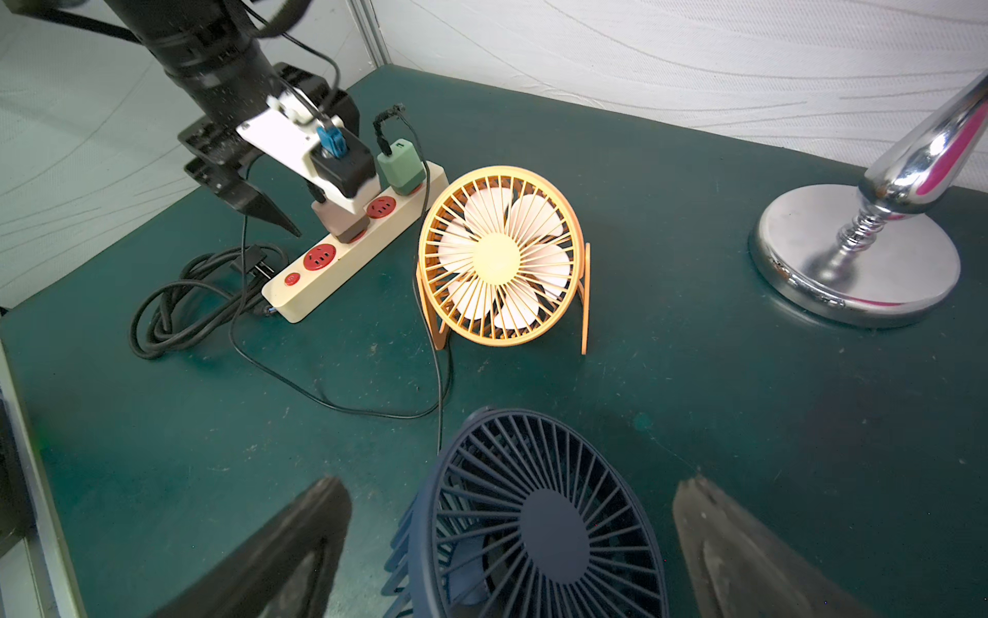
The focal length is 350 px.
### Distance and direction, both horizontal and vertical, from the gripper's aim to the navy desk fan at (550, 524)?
0.022 m to the right, then 0.074 m down

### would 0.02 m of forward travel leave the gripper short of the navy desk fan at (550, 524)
yes

